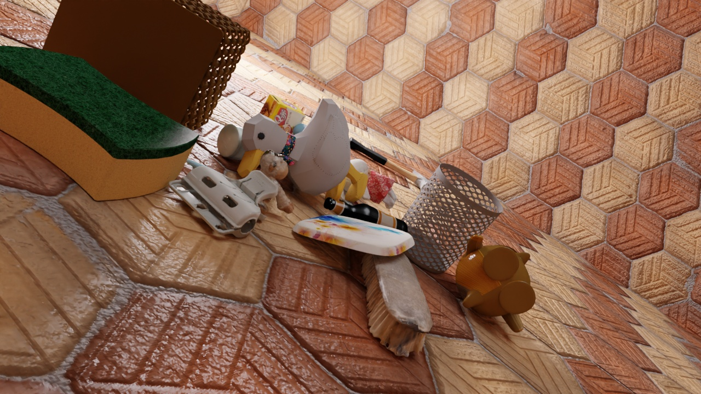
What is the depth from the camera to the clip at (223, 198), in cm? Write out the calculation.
Edges: (187, 159), (259, 218)
True size across the line of sight ≈ 13.7 cm
Size in the image = √((259 - 187)² + (218 - 159)²) = 93 px
Focal length ≈ 500 px
Distance = focal length × true size / size in the image = 500 × 13.7 / 93 = 73.7 cm
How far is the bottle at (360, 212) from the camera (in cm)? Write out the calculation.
Edges: (323, 203), (407, 225)
True size across the line of sight ≈ 17.3 cm
Size in the image = √((407 - 323)² + (225 - 203)²) = 87 px
Distance = focal length × true size / size in the image = 500 × 17.3 / 87 = 99.4 cm
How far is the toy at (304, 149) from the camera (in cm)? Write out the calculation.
Edges: (238, 172), (360, 173)
True size across the line of sight ≈ 23.9 cm
Size in the image = √((360 - 238)² + (173 - 172)²) = 122 px
Distance = focal length × true size / size in the image = 500 × 23.9 / 122 = 98.0 cm
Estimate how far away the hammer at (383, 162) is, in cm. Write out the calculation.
Edges: (350, 140), (425, 184)
True size across the line of sight ≈ 30.5 cm
Size in the image = √((425 - 350)² + (184 - 140)²) = 87 px
Distance = focal length × true size / size in the image = 500 × 30.5 / 87 = 175.3 cm
